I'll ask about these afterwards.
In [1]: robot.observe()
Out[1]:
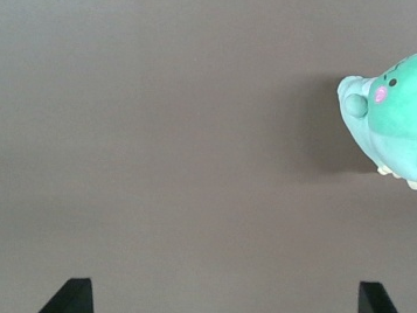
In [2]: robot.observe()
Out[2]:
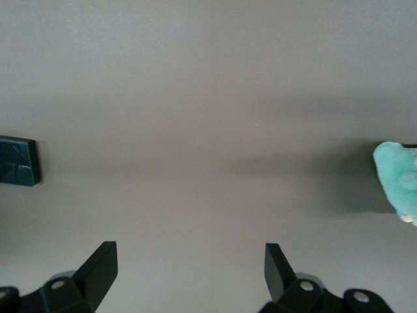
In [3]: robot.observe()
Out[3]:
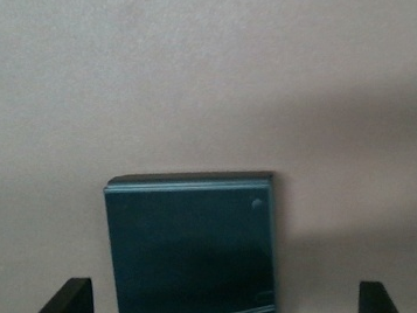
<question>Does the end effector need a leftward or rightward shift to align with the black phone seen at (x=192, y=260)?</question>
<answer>left</answer>
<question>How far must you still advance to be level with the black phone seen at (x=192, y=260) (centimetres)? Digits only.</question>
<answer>3.3</answer>
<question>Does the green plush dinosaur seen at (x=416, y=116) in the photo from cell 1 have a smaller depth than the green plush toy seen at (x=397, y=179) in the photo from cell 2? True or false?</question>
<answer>false</answer>
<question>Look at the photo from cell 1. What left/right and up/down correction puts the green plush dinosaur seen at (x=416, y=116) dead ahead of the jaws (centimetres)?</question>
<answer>15.6 right; 4.1 up</answer>
